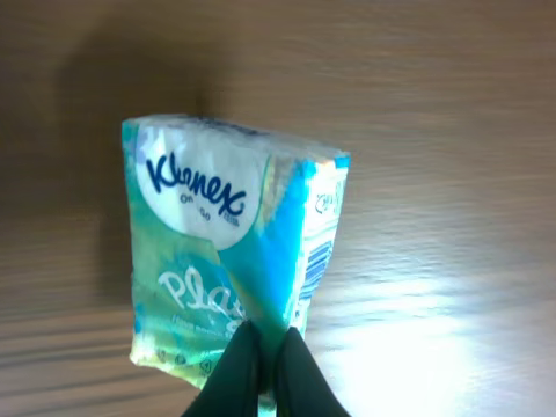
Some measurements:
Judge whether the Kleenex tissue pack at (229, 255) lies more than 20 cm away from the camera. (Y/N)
N

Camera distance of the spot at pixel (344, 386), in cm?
16.0 cm

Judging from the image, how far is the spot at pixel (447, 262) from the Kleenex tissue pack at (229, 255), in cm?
11.0 cm

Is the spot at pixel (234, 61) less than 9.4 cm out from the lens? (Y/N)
N

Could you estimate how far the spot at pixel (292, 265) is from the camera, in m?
0.080 m

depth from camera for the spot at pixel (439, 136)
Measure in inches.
5.7 in

